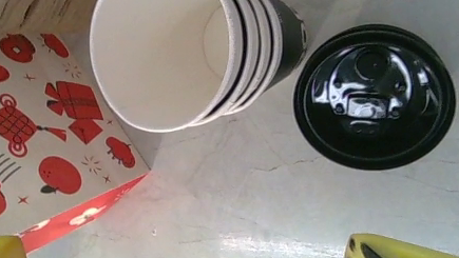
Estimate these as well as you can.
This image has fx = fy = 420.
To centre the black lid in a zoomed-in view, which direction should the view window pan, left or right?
Right

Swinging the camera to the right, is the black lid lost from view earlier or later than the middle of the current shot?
Later

